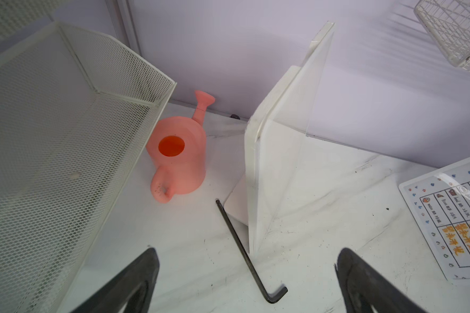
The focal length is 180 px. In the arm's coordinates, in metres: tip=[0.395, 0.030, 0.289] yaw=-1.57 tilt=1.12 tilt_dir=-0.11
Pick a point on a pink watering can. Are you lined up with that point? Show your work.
Pink watering can: at (176, 144)
Where the gripper would land if lowered straight down: (217, 285)
Gap right in the image ≈ -0.096 m
Gap up in the image ≈ 0.180 m
Image right, in the arm's axes = (cos(yaw), sin(yaw)) = (cos(-1.57), sin(-1.57)) = (0.001, -1.000)
Image up, in the arm's axes = (-sin(yaw), cos(yaw)) = (1.000, 0.001)
Move = gap right × image right + gap up × image up = -0.096 × (0.001, -1.000) + 0.180 × (1.000, 0.001) = (0.180, 0.096) m
New position = tip + move = (0.395, 0.030) + (0.180, 0.096) = (0.575, 0.126) m
Length of the move = √(0.180² + 0.096²) = 0.204 m
Lined up (within 0.02 m)? 0.204 ≥ 0.02, so no
